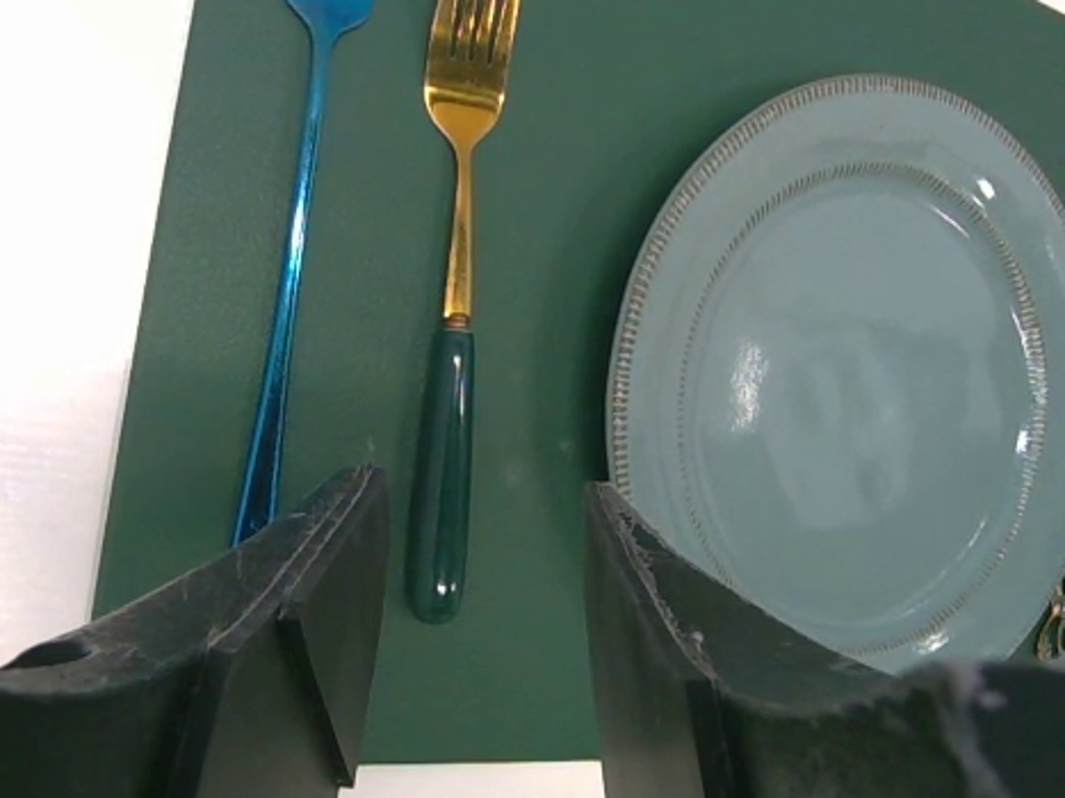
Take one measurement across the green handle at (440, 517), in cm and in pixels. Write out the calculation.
Physical size: about 8.2 cm
Edge pixels: (431, 621), (458, 328)
Size in the image = sqrt((458 - 431)^2 + (621 - 328)^2) = 294 px
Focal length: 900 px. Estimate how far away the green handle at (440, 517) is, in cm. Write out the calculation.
Distance from the camera = focal length * physical size / size in the image = 900 * 8.2 / 294 = 25.1 cm
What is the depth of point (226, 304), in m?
0.229
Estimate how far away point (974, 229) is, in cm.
32.3
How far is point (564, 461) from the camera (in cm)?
27.2
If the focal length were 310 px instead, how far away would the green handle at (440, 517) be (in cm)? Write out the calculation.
Distance from the camera = focal length * physical size / size in the image = 310 * 8.2 / 294 = 8.6 cm
